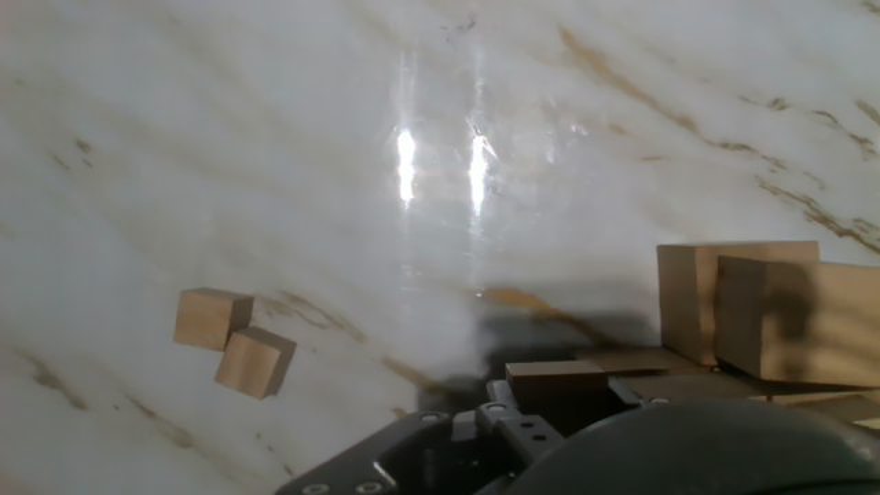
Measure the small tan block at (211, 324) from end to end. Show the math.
Physical span ≈ 3.3 cm
Opposite edges: (207, 348), (218, 290)
Span in pixels = √((218 − 207)² + (348 − 290)²) = 59 px
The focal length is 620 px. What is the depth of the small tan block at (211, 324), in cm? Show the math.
Distance from the camera = focal length × physical span ÷ span in pixels = 620 × 3.3 ÷ 59 = 34.7 cm
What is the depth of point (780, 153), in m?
0.356
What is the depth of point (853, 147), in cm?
35.4
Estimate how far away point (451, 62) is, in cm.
36.5
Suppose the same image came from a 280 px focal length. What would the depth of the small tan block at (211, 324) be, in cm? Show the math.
Distance from the camera = focal length × physical span ÷ span in pixels = 280 × 3.3 ÷ 59 = 15.7 cm
